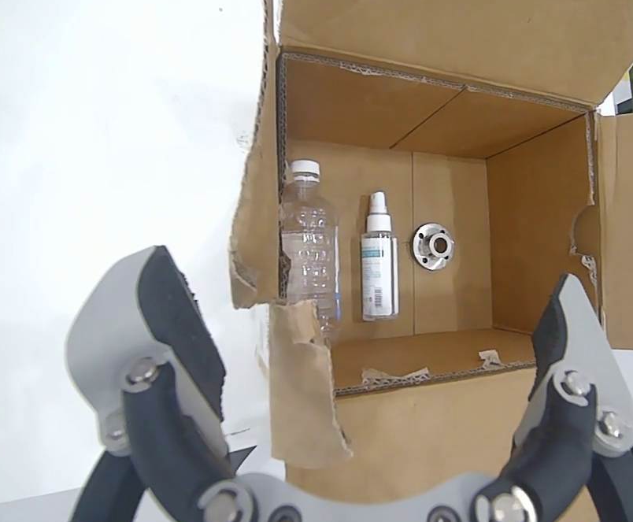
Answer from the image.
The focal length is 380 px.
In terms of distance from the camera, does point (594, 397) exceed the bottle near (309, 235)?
No
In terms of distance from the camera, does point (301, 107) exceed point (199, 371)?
Yes
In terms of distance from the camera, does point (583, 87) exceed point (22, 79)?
No
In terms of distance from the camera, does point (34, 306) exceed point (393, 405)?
Yes
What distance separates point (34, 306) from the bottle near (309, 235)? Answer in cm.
24.9
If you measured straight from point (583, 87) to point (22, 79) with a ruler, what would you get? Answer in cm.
50.5
